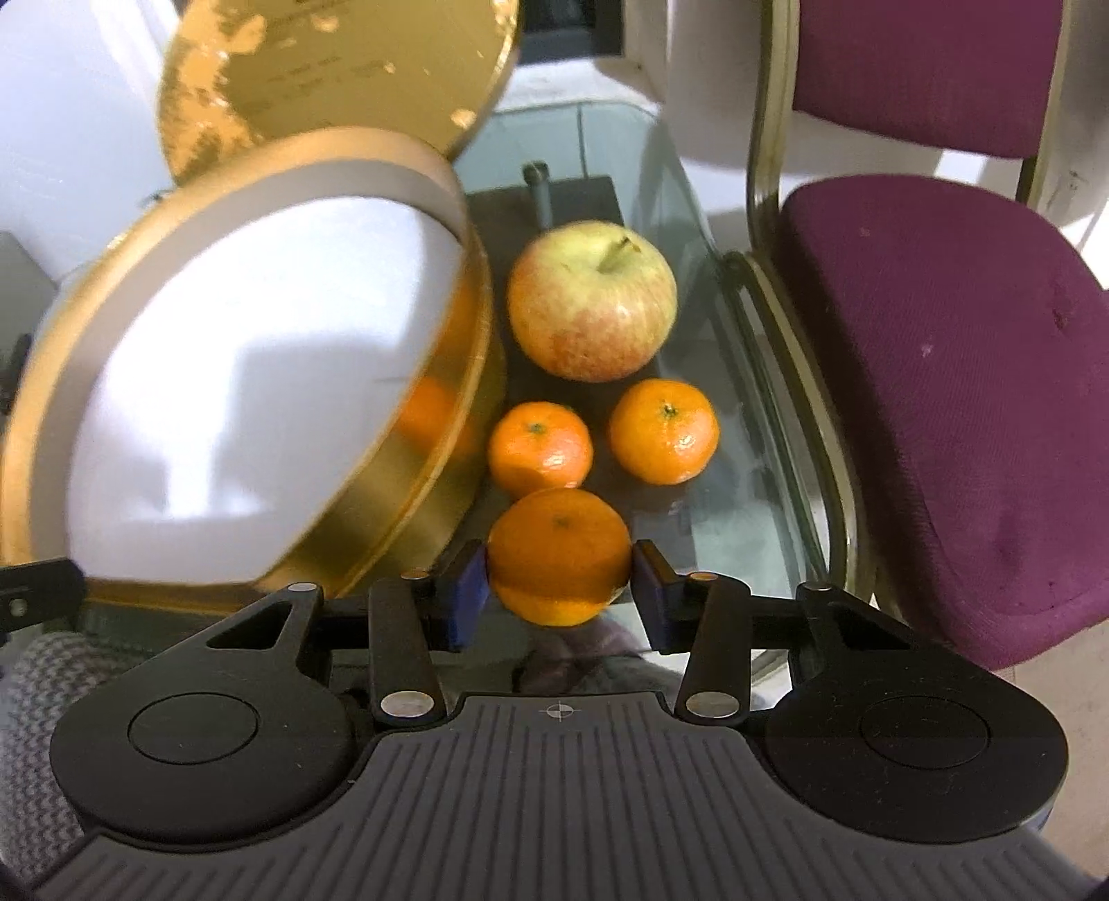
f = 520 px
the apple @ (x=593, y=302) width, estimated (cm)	8
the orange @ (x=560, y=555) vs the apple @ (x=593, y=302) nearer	orange
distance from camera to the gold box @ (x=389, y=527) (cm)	19
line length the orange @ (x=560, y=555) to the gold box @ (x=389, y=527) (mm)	83
